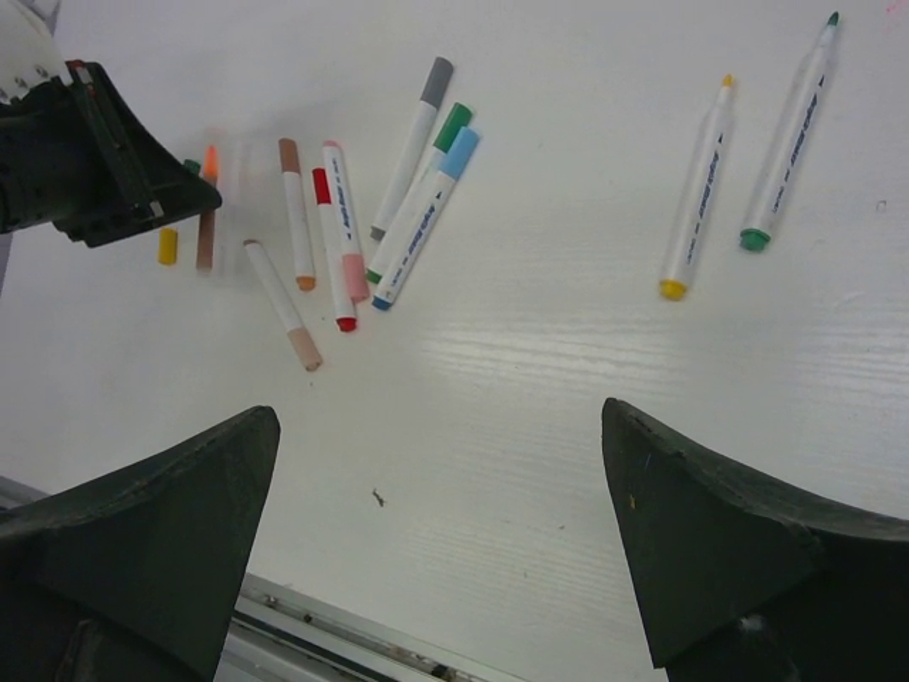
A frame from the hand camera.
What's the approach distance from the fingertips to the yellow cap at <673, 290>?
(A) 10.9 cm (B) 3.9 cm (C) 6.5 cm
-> A
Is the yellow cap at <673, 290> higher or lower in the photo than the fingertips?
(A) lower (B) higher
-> B
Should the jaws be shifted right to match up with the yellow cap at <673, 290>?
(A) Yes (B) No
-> A
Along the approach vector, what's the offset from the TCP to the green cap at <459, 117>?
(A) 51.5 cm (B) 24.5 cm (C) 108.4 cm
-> B
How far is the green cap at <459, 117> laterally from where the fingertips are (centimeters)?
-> 0.8 cm right
